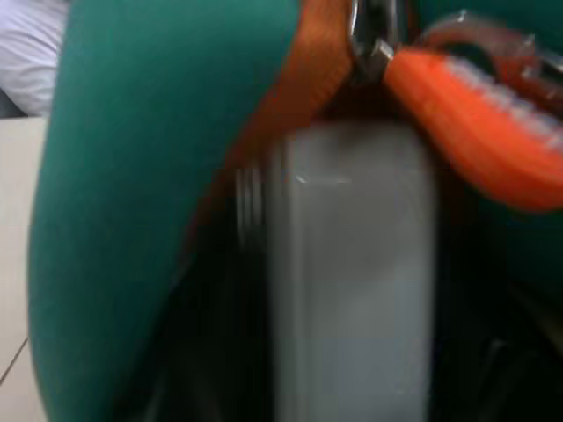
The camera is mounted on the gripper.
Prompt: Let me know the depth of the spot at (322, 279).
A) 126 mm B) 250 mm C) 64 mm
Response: C)

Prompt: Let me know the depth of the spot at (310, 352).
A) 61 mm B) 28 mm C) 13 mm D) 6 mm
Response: A)

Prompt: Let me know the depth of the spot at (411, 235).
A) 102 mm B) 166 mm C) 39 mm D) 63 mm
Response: D)

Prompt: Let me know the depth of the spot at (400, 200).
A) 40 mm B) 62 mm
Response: B)

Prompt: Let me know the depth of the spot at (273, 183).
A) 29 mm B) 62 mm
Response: B)

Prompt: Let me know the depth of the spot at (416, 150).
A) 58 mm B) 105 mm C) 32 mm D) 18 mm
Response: A)

